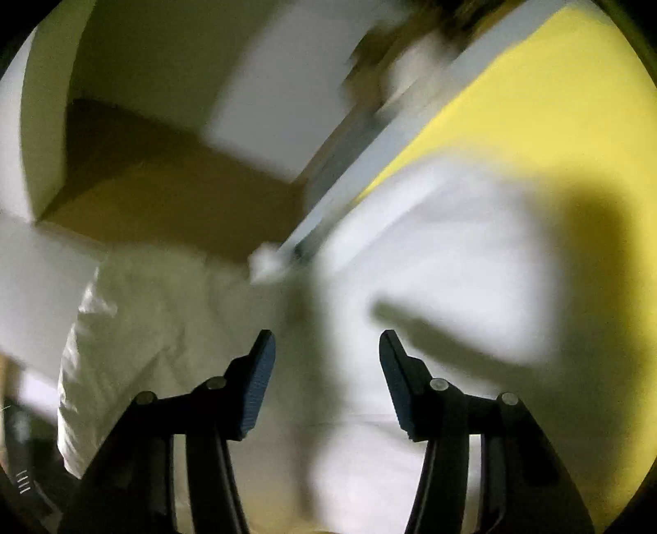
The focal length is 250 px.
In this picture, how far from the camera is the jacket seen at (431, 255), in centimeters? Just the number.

17.5

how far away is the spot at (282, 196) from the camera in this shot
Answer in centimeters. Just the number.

167.2

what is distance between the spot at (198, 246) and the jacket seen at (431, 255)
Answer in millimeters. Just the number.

1092

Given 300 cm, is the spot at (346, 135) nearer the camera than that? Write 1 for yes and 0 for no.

1

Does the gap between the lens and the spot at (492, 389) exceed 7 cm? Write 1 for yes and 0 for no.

1

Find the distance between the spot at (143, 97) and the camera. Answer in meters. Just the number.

1.053

